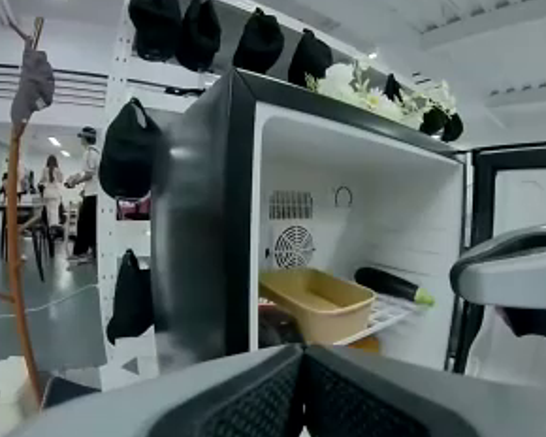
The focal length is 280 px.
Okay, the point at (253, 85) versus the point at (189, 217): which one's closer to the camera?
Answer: the point at (253, 85)
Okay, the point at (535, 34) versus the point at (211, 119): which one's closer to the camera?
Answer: the point at (211, 119)
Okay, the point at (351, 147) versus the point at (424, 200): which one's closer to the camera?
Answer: the point at (351, 147)
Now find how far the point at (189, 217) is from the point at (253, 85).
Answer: 12.9 centimetres
